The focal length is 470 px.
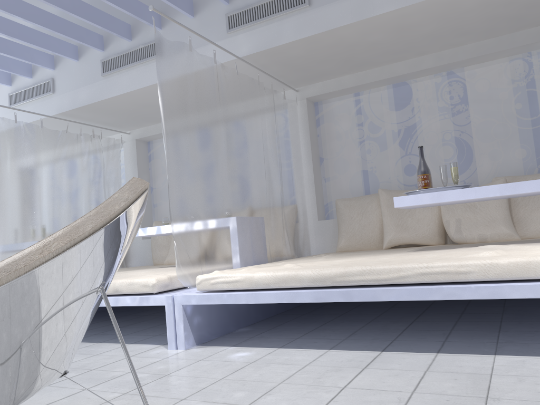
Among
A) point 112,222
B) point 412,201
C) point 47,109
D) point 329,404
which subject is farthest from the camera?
point 47,109

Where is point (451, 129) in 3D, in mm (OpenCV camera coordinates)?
(1568, -626, 4036)

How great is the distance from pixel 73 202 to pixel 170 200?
8.15ft

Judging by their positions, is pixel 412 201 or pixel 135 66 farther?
pixel 135 66

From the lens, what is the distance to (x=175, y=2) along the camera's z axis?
3682 mm

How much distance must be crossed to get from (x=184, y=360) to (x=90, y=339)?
1.14 m

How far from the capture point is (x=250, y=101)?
3.68 metres

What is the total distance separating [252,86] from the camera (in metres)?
3.74

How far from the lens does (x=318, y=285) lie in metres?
2.23

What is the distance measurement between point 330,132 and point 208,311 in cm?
242

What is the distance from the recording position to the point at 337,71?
4165 millimetres

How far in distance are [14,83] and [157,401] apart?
4498mm

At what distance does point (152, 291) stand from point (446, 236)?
2.43 m

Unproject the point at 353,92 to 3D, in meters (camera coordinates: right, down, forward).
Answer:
(0.79, -1.05, 4.42)

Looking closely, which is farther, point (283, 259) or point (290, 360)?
point (283, 259)

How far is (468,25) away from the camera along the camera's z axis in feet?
11.3

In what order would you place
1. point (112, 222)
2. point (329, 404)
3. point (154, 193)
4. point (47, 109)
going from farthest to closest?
point (154, 193) → point (47, 109) → point (329, 404) → point (112, 222)

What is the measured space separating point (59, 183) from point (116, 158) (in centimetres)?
82

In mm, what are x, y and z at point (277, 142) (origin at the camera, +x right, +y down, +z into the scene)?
(61, -517, 4001)

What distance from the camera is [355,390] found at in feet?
5.42

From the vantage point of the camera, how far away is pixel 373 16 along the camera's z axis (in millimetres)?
3164

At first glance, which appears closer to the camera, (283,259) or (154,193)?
(283,259)

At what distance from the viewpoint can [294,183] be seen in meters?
4.23
